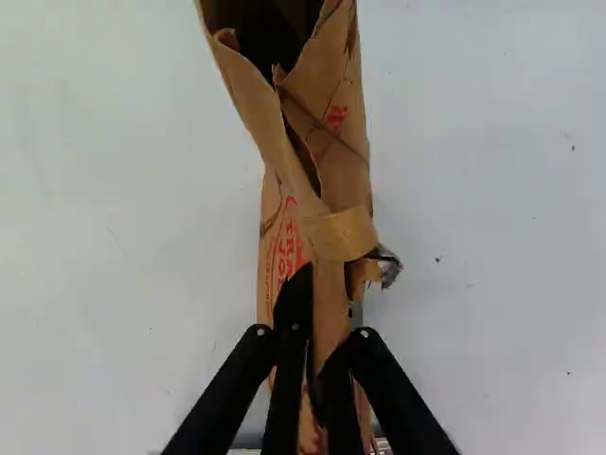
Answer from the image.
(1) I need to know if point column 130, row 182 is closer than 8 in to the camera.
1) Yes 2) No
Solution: 2) No
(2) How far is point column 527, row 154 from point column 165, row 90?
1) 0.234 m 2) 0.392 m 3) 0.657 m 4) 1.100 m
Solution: 3) 0.657 m
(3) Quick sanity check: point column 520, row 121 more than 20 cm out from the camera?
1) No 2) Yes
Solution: 2) Yes
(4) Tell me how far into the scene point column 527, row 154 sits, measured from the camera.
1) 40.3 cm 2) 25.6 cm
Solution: 1) 40.3 cm
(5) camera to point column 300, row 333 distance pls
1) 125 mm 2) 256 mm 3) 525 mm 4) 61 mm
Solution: 1) 125 mm
